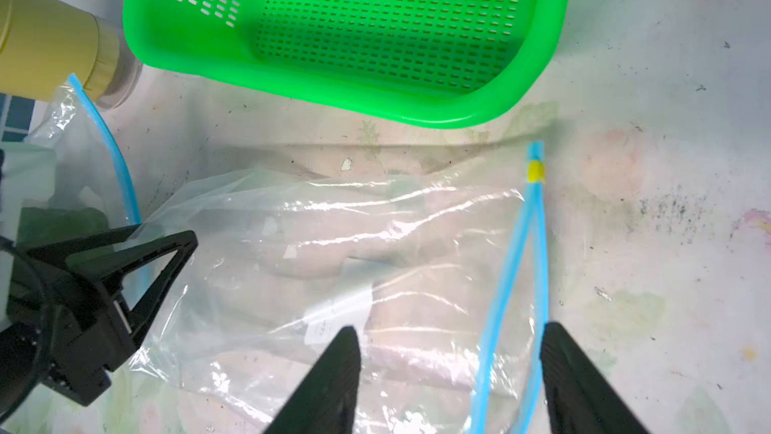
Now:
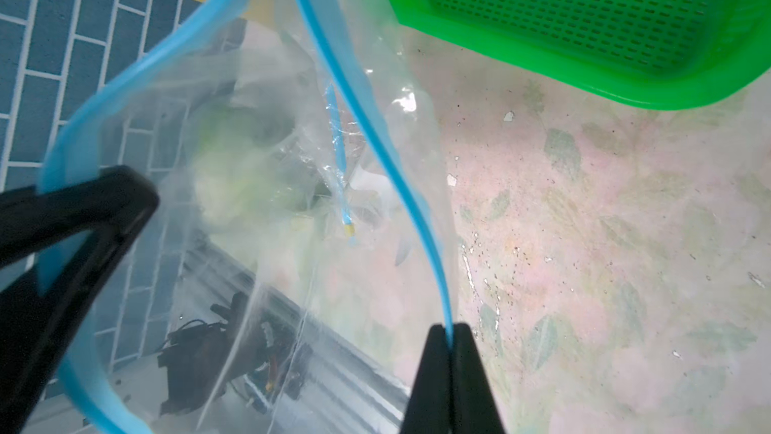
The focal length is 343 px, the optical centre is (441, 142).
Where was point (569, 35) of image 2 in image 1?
[395, 69]
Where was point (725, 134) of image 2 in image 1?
[547, 146]
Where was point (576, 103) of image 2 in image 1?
[411, 139]
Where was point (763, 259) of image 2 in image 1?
[603, 269]
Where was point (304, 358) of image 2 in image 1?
out of view
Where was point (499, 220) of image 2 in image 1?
[349, 289]
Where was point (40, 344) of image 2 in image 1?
moved
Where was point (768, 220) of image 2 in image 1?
[599, 227]
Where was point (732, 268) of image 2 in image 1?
[579, 287]
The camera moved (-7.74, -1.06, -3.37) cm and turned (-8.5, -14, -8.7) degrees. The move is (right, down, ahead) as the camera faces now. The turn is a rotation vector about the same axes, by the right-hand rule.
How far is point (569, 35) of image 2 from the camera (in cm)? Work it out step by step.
Same point in image 1: (395, 69)
Lens distortion: small
Without the rotation = (395, 69) rotated by (8.5, 14, 8.7) degrees = (495, 13)
Parallax in x = 495 - 569 = -74 px
Pixels from centre = 495 - 441 = 54 px
Depth = (focal length · move right - pixels from centre · move ahead) / parallax = (343 · (-7.74) - 54 · (-3.37)) / (-74) = (-2654.82 - (-181.98)) / (-74) = -2472.84 / (-74) = 33.4 cm
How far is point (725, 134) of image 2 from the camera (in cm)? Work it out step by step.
Same point in image 1: (547, 146)
Lens distortion: small
Without the rotation = (547, 146) rotated by (8.5, 14, 8.7) degrees = (651, 117)
Parallax in x = 651 - 725 = -74 px
Pixels from centre = 651 - 441 = 210 px
Depth = (focal length · move right - pixels from centre · move ahead) / parallax = (343 · (-7.74) - 210 · (-3.37)) / (-74) = (-2654.82 - (-707.7)) / (-74) = -1947.12 / (-74) = 26.3 cm
